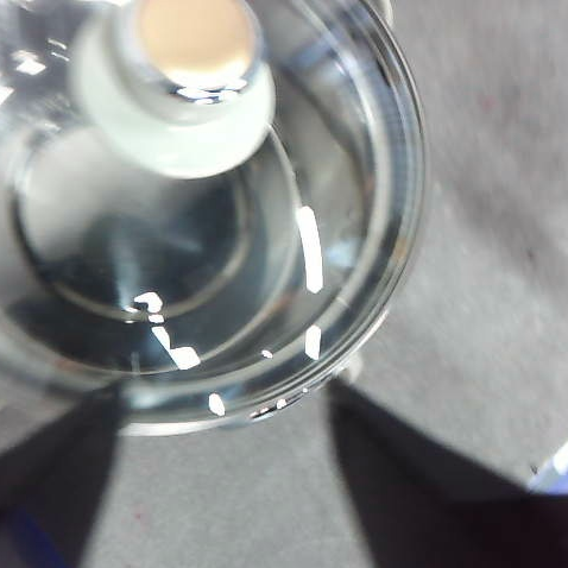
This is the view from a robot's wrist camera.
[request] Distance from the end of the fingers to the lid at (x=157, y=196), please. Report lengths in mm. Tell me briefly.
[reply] The distance from the fingertips to the lid at (x=157, y=196) is 248mm.
